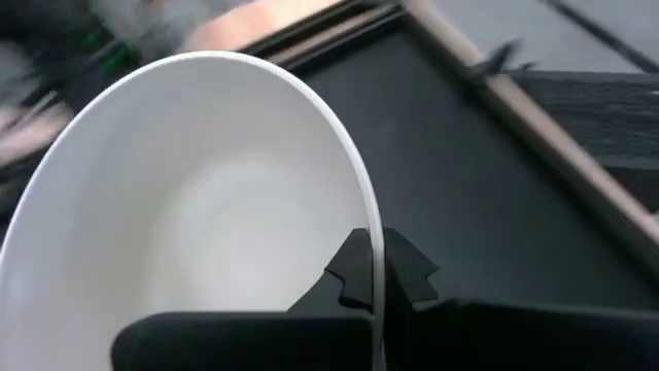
- How far is point (421, 243) from me, looking through this camera?
- 36.6 cm
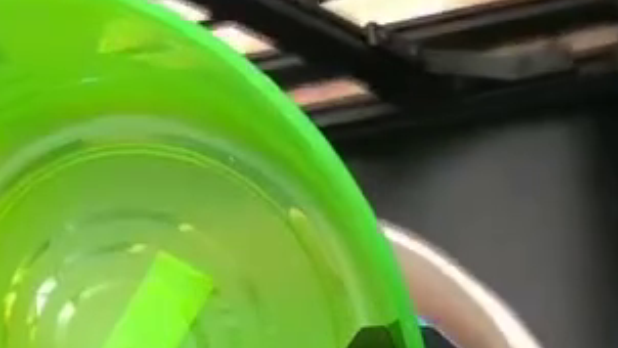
- How far is point (600, 25) from me, looking through this camera?
- 37.2 cm
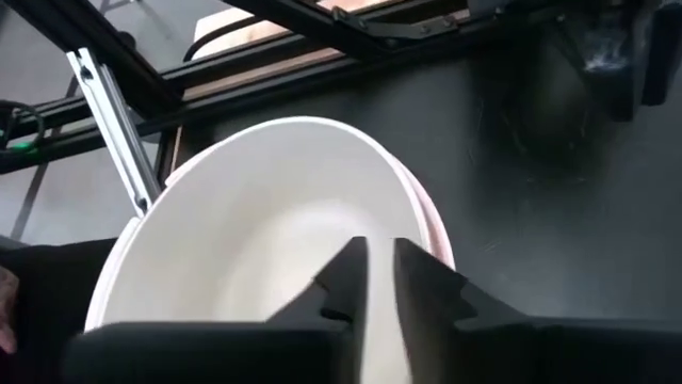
- How far is point (603, 163) from me, looking through this camera?
- 26.2 cm
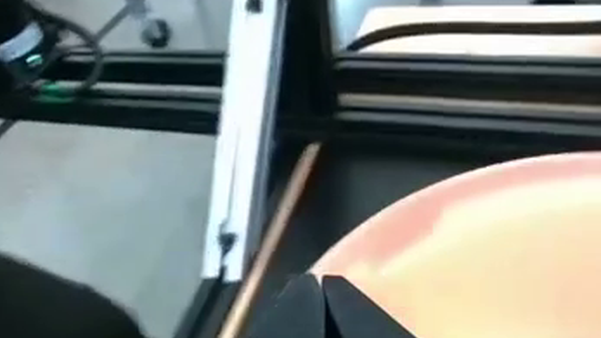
- How far is point (277, 174) from me, looking through this camera?
- 31.6 cm
